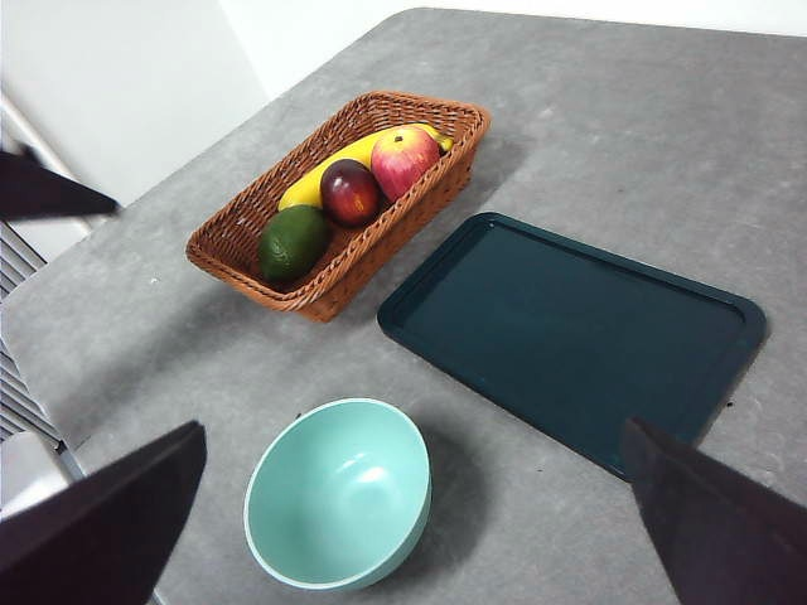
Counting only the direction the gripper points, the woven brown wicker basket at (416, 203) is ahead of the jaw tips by 404 millimetres.
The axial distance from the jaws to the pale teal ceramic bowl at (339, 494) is 217 millimetres.
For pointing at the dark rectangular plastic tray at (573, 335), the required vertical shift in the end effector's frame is down.
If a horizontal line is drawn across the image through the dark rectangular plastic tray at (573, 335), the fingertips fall below it.
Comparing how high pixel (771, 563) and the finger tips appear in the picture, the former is lower.
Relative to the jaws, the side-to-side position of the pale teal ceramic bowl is 52 millimetres left.
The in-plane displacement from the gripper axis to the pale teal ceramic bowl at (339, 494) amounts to 52 millimetres left and 198 millimetres down.
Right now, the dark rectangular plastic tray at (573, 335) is 333 millimetres from the gripper tips.
